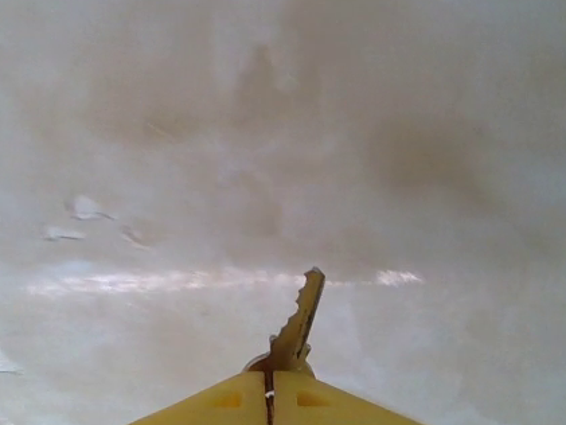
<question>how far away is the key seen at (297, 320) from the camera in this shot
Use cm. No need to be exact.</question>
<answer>13 cm</answer>
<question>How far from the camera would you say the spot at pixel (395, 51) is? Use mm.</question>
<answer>115 mm</answer>
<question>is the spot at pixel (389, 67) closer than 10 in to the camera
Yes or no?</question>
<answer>yes</answer>
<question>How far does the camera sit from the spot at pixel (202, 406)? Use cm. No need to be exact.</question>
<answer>8 cm</answer>
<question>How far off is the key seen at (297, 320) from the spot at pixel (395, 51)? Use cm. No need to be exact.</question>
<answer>7 cm</answer>
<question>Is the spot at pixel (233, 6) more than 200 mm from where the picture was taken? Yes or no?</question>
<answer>no</answer>
